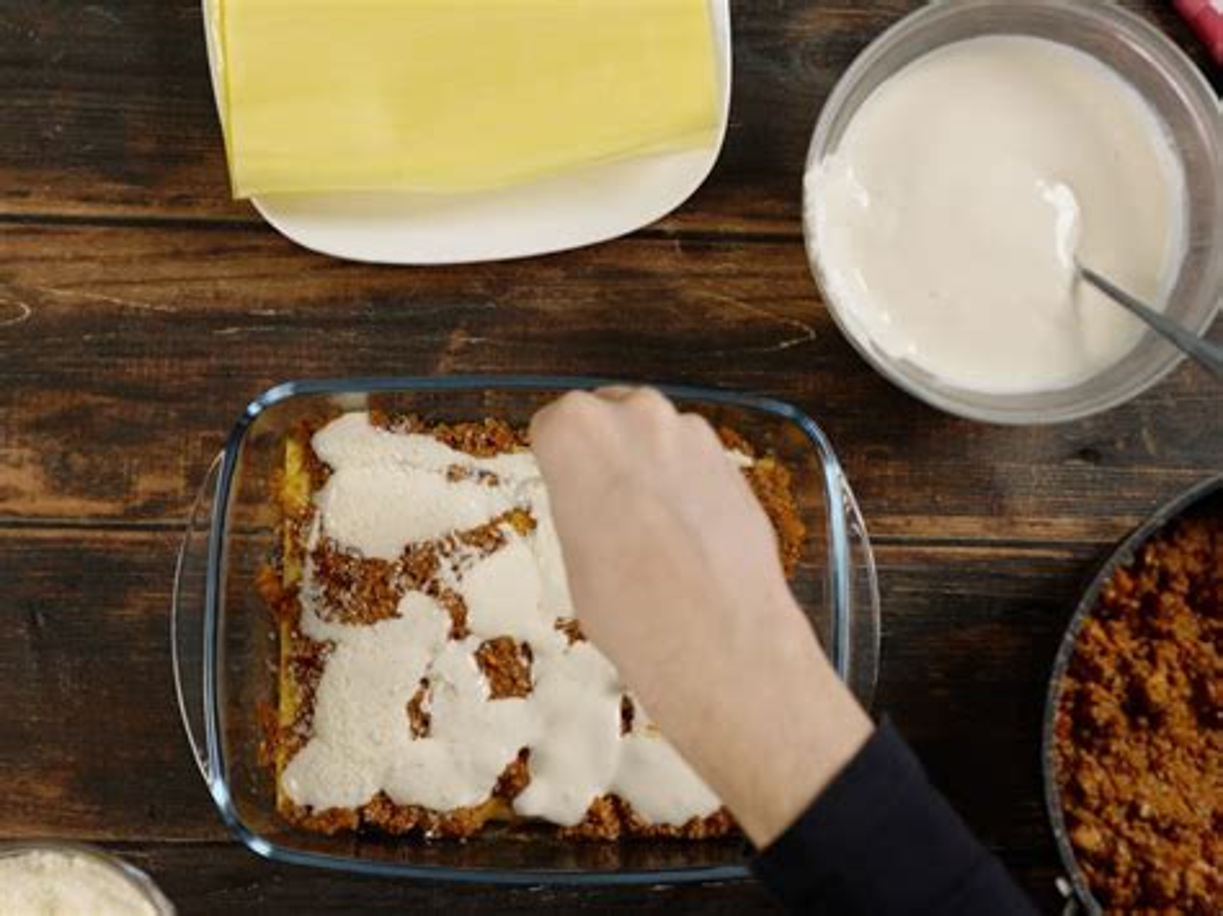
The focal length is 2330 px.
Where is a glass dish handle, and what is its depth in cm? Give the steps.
Position in the image: (194, 615)
Opposite edges: (205, 780), (218, 455)
Size in the image = sqrt((218 - 205)**2 + (780 - 455)**2) = 325 px
Real size ~ 16.0 cm
Distance = focal length * real size / size in the image = 2330 * 16.0 / 325 = 114.7 cm
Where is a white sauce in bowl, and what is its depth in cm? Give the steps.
Position in the image: (999, 215)
Opposite edges: (821, 269), (1175, 158)
Size in the image = sqrt((1175 - 821)**2 + (269 - 158)**2) = 371 px
Real size ~ 18.2 cm
Distance = focal length * real size / size in the image = 2330 * 18.2 / 371 = 114.3 cm
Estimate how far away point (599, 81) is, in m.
1.15
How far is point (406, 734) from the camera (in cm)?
112.3
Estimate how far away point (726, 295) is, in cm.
118.6
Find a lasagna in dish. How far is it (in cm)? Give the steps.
Position in the image: (455, 646)
Opposite edges: (285, 445), (682, 837)
Size in the image = sqrt((682 - 285)**2 + (837 - 445)**2) = 558 px
Real size ~ 27.1 cm
Distance = focal length * real size / size in the image = 2330 * 27.1 / 558 = 113.2 cm
